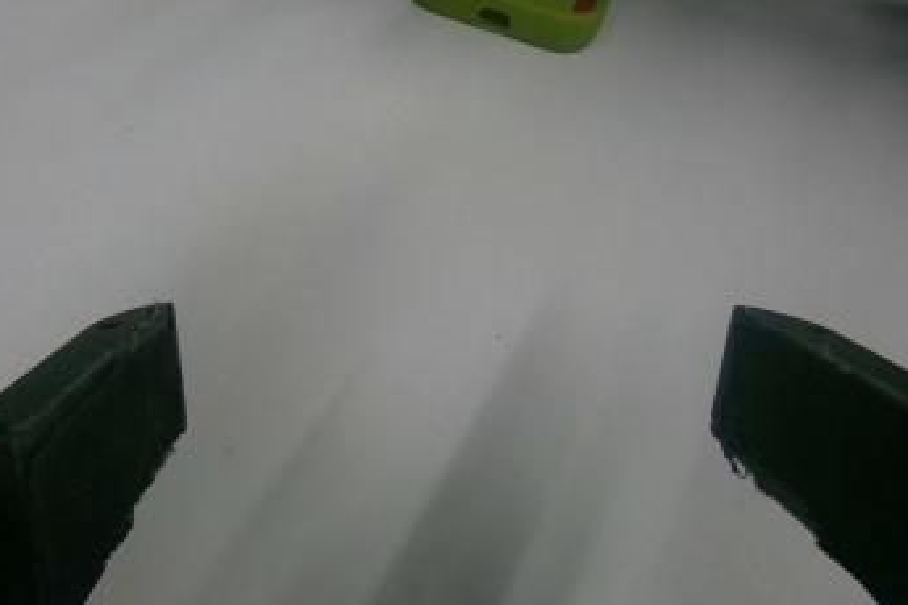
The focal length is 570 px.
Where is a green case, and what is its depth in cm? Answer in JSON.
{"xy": [514, 3], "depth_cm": 20.5}
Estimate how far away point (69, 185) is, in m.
0.160
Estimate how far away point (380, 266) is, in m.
0.157
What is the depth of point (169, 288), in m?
0.147
